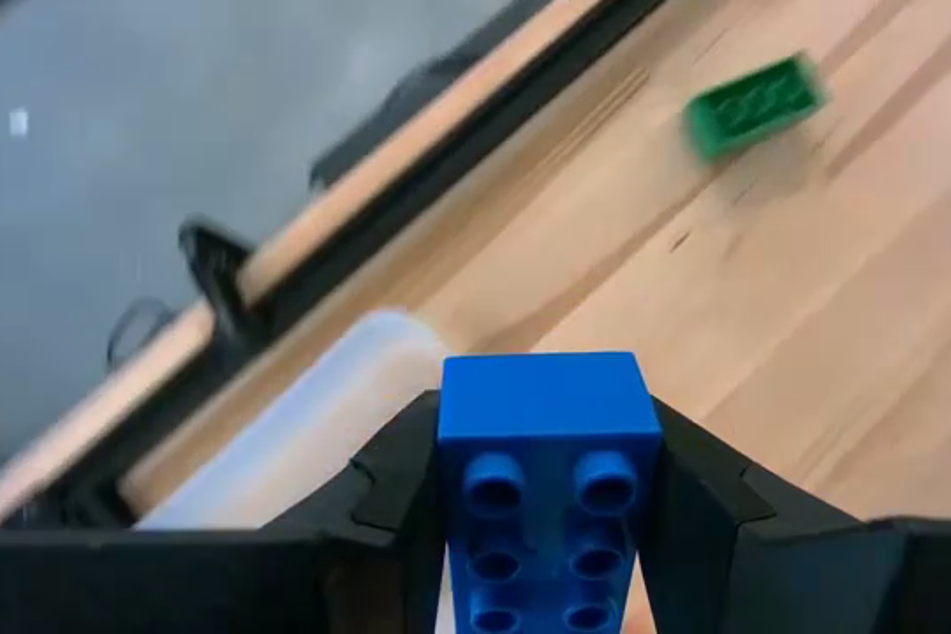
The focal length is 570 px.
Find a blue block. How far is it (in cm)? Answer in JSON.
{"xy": [548, 428], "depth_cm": 8.3}
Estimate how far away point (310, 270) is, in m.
0.30
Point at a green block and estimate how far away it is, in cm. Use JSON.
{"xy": [752, 106], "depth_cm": 30.4}
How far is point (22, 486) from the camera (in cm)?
27.4
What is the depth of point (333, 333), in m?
0.31
